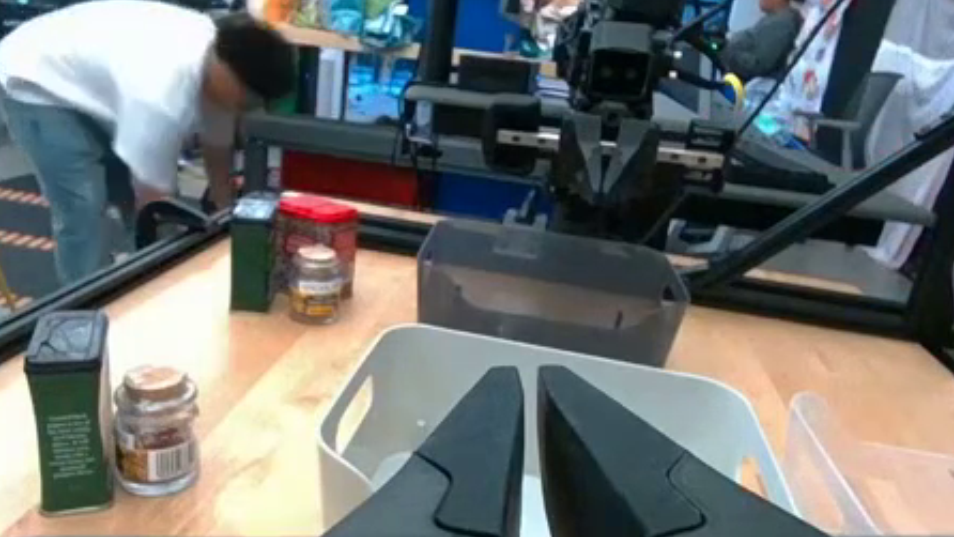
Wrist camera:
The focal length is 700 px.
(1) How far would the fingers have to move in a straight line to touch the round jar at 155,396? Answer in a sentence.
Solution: The round jar at 155,396 is 0.278 metres away.
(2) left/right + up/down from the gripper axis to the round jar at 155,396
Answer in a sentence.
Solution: You'd move 0.158 metres left and 0.110 metres down.
